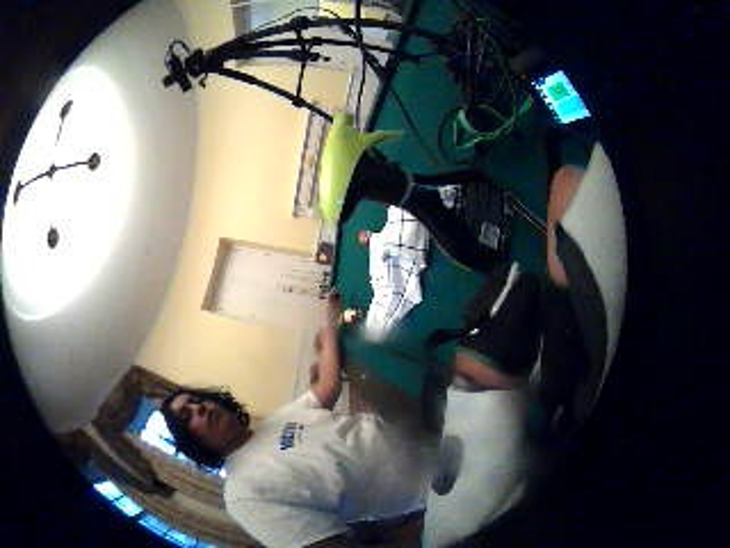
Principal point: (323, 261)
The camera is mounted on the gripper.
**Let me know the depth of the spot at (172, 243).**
110.9 inches

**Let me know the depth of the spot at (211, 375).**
81.3 inches

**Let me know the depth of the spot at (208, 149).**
105.9 inches

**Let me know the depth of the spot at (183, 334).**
94.4 inches

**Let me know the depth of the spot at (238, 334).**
103.4 inches

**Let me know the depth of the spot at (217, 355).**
91.3 inches

